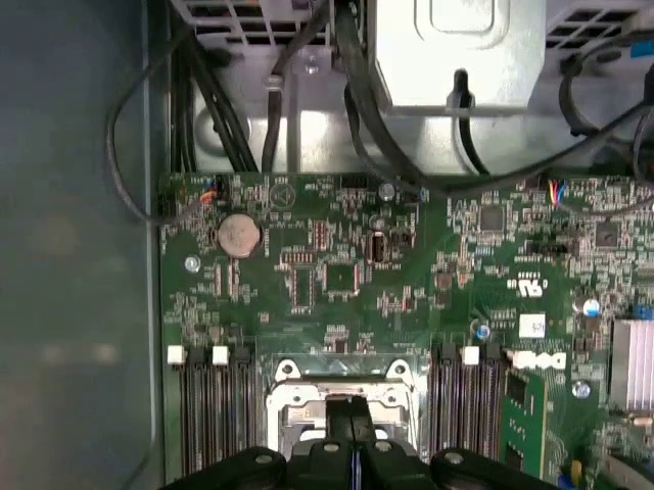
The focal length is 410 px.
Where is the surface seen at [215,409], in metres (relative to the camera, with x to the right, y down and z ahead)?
(-0.055, 0.080, 0.201)

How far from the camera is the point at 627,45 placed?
190 mm

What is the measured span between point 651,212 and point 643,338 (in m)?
0.062

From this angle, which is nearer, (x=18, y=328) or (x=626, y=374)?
(x=18, y=328)

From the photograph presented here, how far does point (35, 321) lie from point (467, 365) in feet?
0.580

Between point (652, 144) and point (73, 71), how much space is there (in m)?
0.256

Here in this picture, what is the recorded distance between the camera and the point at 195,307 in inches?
7.86

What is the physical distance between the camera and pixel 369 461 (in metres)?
0.100

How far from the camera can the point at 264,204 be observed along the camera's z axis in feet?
0.646

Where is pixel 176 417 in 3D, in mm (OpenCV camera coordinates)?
(-74, 84, 201)

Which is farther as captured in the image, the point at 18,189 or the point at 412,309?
the point at 412,309

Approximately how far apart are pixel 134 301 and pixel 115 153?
64 millimetres

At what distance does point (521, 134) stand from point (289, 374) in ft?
0.558

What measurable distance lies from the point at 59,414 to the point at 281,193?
0.404 ft

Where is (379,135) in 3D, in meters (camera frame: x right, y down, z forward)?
(0.018, -0.038, 0.136)

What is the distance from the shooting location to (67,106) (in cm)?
12.9

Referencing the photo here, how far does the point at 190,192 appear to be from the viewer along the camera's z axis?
0.644 ft

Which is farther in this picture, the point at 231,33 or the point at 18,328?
the point at 231,33

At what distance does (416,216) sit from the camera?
198 mm

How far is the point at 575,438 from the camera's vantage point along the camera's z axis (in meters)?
0.205

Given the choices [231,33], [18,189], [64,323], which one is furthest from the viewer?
[231,33]

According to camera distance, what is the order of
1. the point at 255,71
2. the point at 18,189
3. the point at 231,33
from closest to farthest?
the point at 18,189
the point at 231,33
the point at 255,71

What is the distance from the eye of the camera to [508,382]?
0.191 meters
